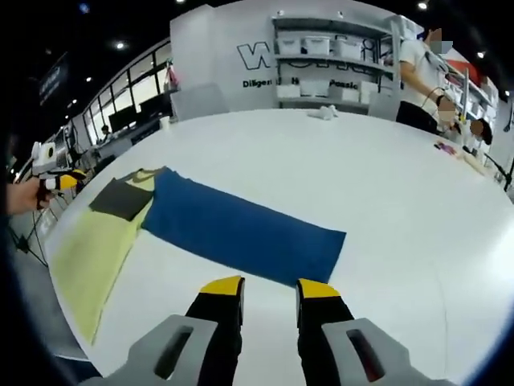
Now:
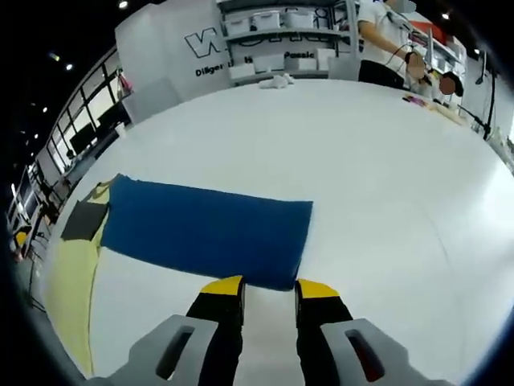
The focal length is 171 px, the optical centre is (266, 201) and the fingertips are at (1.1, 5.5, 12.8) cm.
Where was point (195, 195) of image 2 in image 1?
[239, 204]
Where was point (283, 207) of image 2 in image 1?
[318, 231]
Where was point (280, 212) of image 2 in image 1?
[314, 236]
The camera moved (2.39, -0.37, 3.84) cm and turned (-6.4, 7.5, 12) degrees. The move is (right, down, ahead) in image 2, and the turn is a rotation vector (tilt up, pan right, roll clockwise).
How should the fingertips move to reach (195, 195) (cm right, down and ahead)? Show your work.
In image 1: (239, 204)
Lens distortion: too large to triangulate
Estimated depth: about 20.4 cm
Right of the camera: about -9.1 cm
Down from the camera: about -0.7 cm
From the fingertips = (right, down, depth) - fingertips = (-9.1, -0.7, 20.4) - (1.1, 5.5, 12.8) = (-10.2, -6.2, 7.6) cm
Between the fingers? no
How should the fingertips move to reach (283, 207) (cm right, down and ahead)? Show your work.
In image 1: (318, 231)
Lens distortion: too large to triangulate
Estimated depth: about 17.2 cm
Right of the camera = (x - centre x) * depth / focal length = (283 - 266) * 17.2 / 171 = 1.7 cm
Down from the camera = (y - centre y) * depth / focal length = (207 - 201) * 17.2 / 171 = 0.6 cm
From the fingertips = (right, down, depth) - fingertips = (1.7, 0.6, 17.2) - (1.1, 5.5, 12.8) = (0.6, -4.9, 4.4) cm
Between the fingers? no
